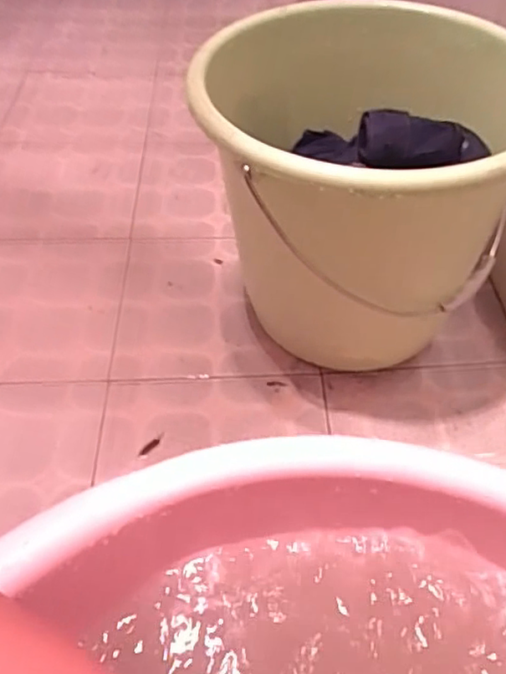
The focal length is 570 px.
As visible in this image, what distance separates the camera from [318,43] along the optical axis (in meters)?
0.66

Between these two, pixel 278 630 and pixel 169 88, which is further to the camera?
pixel 169 88

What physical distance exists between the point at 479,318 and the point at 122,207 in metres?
0.54

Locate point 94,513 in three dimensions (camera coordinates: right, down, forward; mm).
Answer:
(-90, 102, 339)

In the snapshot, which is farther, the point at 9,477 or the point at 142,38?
the point at 142,38

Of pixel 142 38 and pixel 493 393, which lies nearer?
pixel 493 393

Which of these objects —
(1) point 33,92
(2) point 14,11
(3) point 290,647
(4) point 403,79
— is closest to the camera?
(3) point 290,647

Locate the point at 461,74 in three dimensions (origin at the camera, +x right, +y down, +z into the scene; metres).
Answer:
(0.241, -0.305, 0.646)

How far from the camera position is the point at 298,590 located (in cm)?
38.2

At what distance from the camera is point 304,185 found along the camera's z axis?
1.405 feet

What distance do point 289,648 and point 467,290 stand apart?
39.0 centimetres

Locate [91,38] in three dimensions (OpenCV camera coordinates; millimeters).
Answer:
(-336, -625, 1208)

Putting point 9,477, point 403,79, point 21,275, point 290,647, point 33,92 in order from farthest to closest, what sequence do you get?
point 33,92
point 21,275
point 403,79
point 9,477
point 290,647

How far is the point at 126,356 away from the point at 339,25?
1.466 ft

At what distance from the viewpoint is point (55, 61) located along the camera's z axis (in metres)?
1.18

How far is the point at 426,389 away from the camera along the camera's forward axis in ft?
2.12

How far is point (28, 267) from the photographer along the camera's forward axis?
792mm

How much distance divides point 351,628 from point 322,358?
12.70 inches

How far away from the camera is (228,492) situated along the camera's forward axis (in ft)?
1.21

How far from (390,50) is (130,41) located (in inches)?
28.42

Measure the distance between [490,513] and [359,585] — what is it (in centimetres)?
10.0

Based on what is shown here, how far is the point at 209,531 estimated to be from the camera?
1.267 ft

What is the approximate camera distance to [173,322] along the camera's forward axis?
0.73 meters
